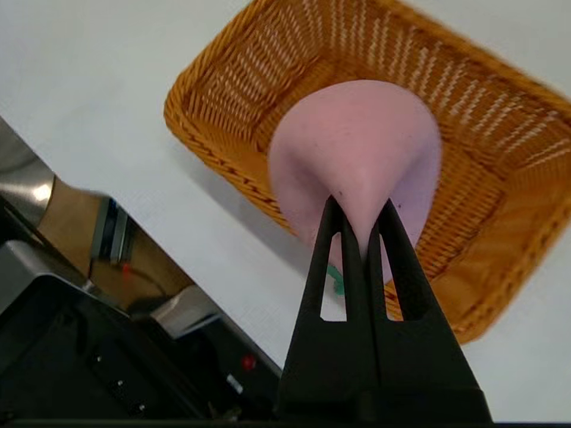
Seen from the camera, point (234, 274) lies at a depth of 0.341 metres.
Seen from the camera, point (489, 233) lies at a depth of 0.312 metres.
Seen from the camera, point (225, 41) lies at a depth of 0.322 metres.
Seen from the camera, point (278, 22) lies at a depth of 0.347 metres.
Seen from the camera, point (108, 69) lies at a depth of 0.417 metres.
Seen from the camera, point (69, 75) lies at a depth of 0.416 metres.
